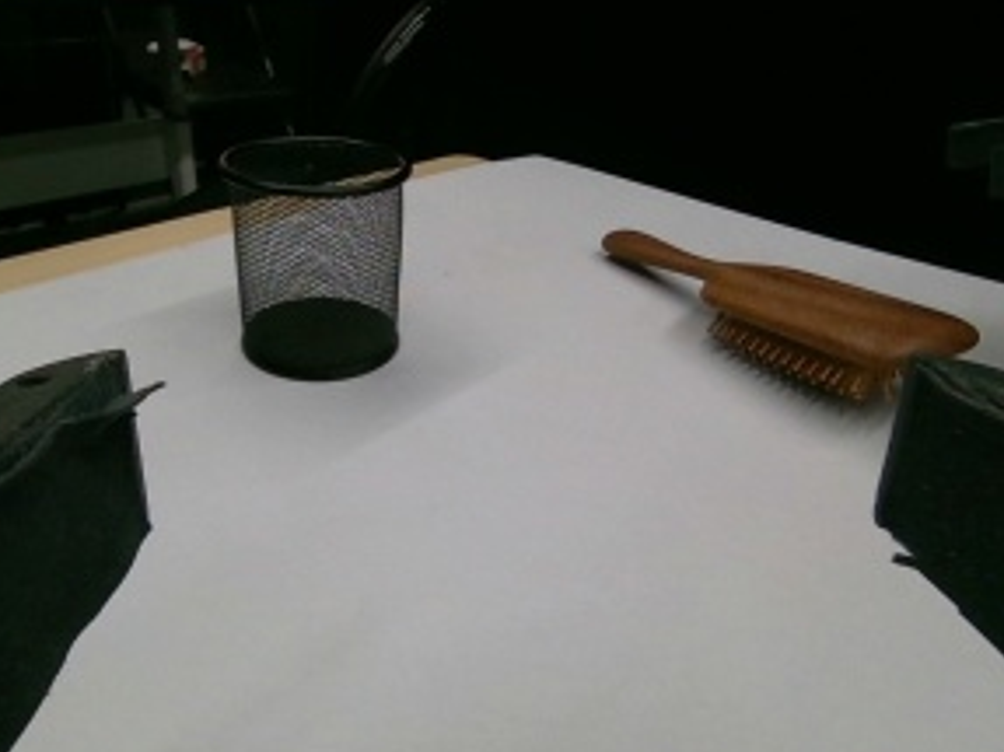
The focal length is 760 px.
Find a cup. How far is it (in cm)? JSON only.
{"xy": [316, 257], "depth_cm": 34.4}
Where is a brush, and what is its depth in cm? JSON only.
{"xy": [802, 316], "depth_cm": 39.1}
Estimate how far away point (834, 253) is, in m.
0.58
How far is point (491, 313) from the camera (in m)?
0.46
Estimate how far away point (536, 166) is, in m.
0.73
